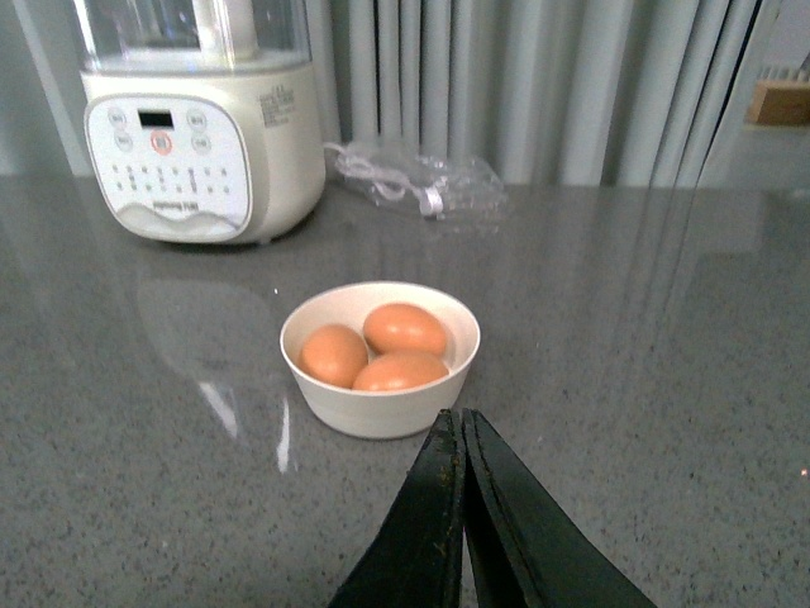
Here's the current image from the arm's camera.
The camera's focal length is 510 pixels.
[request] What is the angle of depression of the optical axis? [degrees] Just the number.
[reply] 30
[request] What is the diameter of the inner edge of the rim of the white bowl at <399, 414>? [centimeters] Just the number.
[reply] 11.0
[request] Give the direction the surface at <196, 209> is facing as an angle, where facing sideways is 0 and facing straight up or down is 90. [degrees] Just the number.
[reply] 2
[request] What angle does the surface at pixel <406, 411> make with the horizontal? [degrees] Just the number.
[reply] 76
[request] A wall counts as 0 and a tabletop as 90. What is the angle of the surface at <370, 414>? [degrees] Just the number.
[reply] 15
